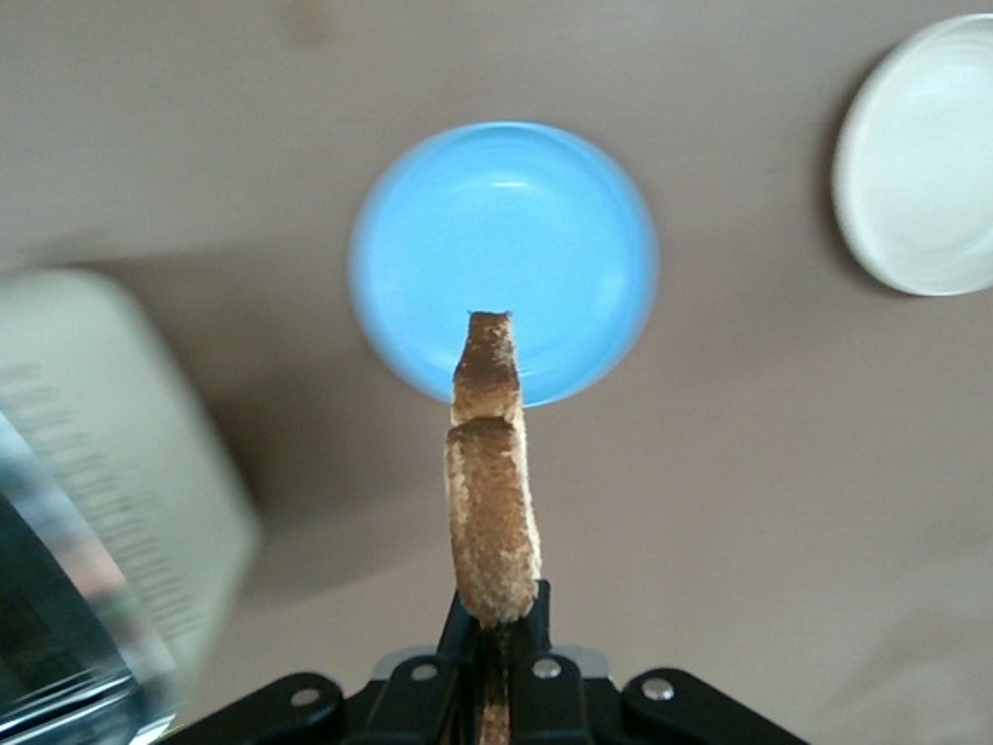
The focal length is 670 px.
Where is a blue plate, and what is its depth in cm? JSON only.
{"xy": [501, 254], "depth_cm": 47.2}
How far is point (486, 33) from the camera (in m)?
0.435
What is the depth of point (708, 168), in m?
0.485
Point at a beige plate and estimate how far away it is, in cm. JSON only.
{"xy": [966, 151], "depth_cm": 49.5}
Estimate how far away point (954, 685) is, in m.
0.687
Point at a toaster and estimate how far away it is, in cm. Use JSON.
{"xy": [92, 512], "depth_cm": 32.3}
